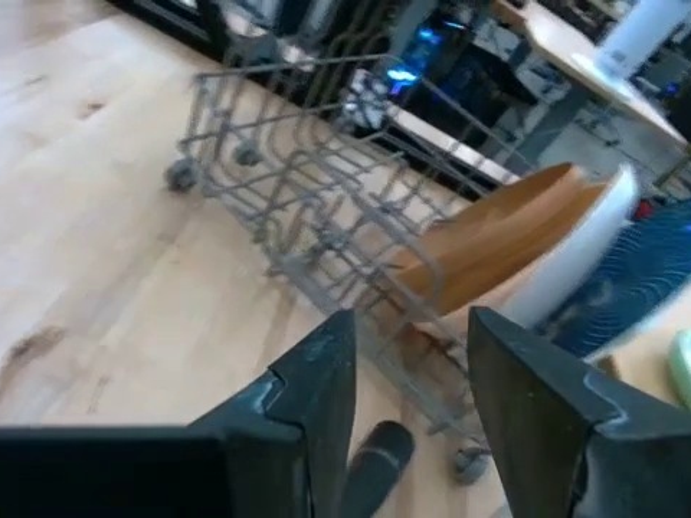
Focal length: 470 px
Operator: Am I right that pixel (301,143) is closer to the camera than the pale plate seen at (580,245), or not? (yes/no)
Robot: no
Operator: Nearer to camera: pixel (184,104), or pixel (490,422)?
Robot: pixel (490,422)
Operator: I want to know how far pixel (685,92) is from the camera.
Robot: approx. 364.8 centimetres
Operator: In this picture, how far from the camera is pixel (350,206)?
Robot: approx. 52.2 centimetres
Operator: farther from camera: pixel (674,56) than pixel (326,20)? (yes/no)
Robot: yes
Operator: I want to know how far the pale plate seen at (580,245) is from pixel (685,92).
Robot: approx. 448.0 centimetres
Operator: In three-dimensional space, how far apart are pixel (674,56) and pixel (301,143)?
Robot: approx. 481.9 centimetres
